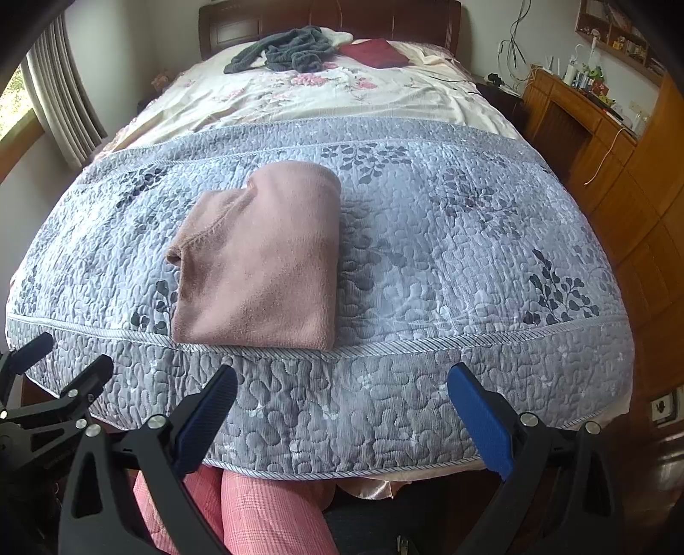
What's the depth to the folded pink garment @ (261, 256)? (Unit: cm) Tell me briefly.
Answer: Somewhere near 31.1 cm.
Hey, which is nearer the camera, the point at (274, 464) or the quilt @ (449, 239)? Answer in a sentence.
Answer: It's the point at (274, 464).
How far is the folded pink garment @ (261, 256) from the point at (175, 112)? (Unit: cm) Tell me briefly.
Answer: Somewhere around 97.5 cm.
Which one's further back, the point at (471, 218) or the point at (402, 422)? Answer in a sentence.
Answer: The point at (471, 218) is deeper.
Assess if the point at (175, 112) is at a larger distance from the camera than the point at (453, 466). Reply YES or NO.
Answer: YES
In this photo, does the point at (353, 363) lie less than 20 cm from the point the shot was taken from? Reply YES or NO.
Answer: NO
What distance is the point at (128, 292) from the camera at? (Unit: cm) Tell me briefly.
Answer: Around 33.8 cm.
